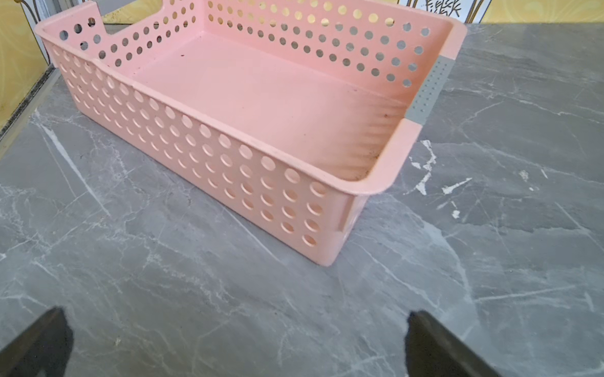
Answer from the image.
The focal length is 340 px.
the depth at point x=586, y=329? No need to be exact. ~9 inches.
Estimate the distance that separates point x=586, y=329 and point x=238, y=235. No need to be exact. ~8 inches.
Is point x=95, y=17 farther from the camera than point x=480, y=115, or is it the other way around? Point x=480, y=115.
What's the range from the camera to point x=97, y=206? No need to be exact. ~9 inches.
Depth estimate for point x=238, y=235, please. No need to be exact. ~9 inches.
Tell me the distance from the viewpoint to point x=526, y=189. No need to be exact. ~12 inches.
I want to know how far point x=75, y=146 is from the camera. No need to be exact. ~10 inches.
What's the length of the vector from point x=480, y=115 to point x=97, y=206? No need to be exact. ~14 inches.
